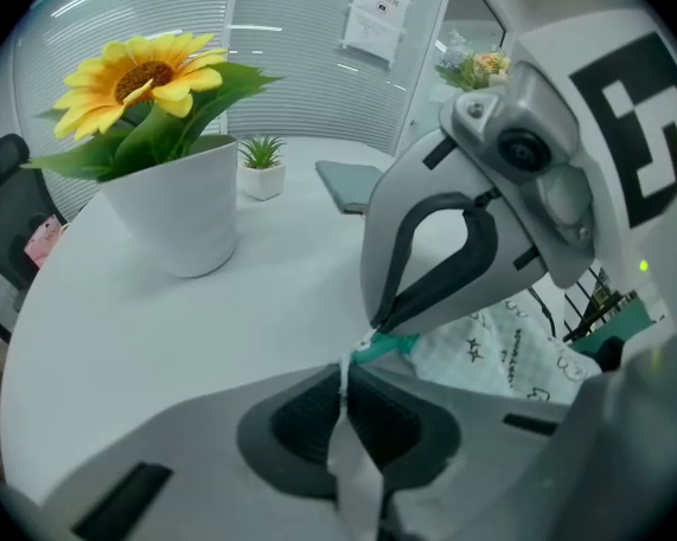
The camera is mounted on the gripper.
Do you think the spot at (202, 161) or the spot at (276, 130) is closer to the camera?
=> spot at (202, 161)
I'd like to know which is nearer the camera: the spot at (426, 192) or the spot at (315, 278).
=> spot at (426, 192)
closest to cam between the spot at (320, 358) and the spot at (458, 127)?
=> spot at (458, 127)
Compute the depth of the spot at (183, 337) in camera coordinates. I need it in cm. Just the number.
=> 9.8
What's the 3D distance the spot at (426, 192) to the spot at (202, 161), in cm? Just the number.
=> 12.7
